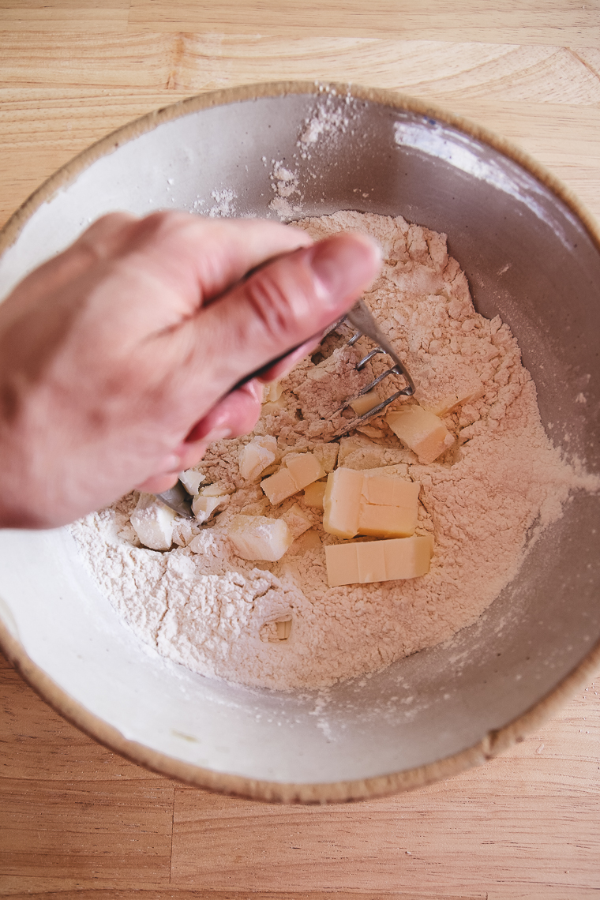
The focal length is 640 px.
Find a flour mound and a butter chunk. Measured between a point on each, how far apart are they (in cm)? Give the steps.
Flour mound: at (454, 496), depth ≈ 29.0 cm
Butter chunk: at (378, 560), depth ≈ 28.2 cm
Gap across the image ≈ 4.5 cm
Depth gap = 29.0 - 28.2 = 0.8 cm
Total distance = sqrt(gap across the image^2 + depth gap^2) = sqrt(4.5^2 + 0.8^2) = 4.6 cm
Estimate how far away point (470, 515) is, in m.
0.29
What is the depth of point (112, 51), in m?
0.34
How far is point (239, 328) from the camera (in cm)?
20.1
